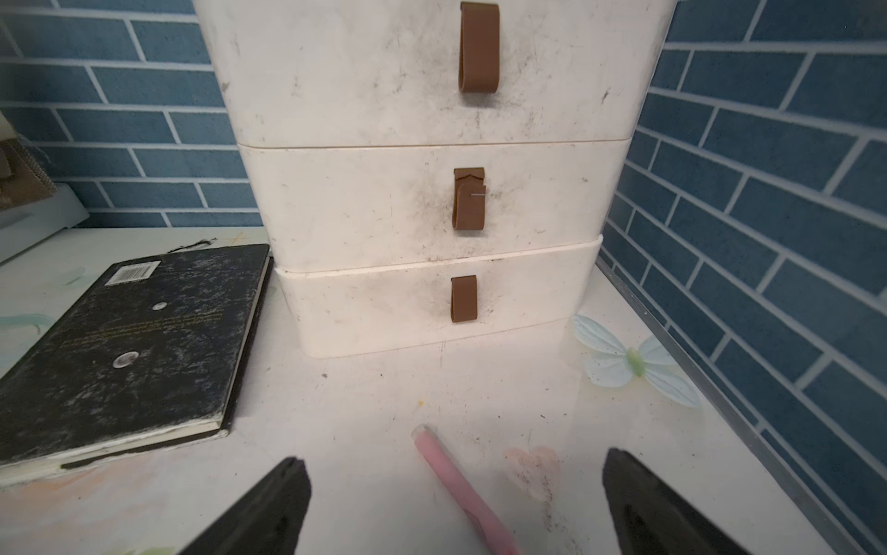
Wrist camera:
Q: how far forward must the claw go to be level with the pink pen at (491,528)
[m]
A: 0.036
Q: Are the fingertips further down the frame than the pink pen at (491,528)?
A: no
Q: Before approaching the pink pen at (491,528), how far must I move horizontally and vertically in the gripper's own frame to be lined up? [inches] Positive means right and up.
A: (+0.9, -3.9)
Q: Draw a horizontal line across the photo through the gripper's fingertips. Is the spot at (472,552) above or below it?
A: below
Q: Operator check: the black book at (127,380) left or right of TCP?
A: left
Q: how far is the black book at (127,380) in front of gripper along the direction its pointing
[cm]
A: 9.9
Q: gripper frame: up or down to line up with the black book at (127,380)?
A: down
